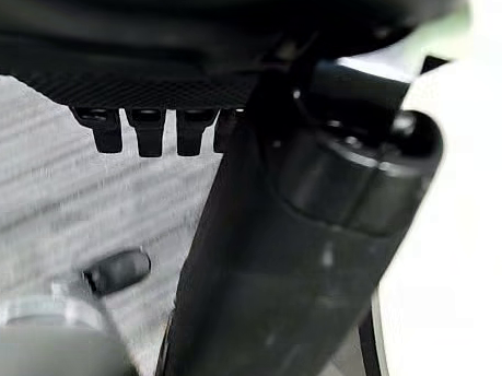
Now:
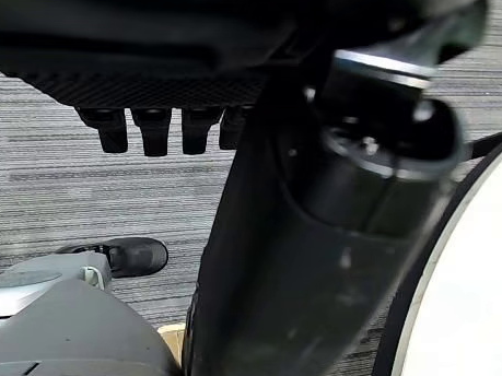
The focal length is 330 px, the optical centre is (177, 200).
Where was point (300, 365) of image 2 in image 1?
on the gripper
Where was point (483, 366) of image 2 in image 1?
[427, 267]
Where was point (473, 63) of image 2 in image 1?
out of view
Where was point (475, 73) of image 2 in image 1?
out of view
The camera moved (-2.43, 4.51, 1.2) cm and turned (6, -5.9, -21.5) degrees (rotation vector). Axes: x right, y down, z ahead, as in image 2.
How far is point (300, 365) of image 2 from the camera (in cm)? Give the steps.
Match in image 1: it moves with the camera, so can't triangulate
Depth ≈ 6.4 cm
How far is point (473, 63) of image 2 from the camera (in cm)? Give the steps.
Match in image 1: out of view, so can't triangulate
Depth ≈ 77.2 cm
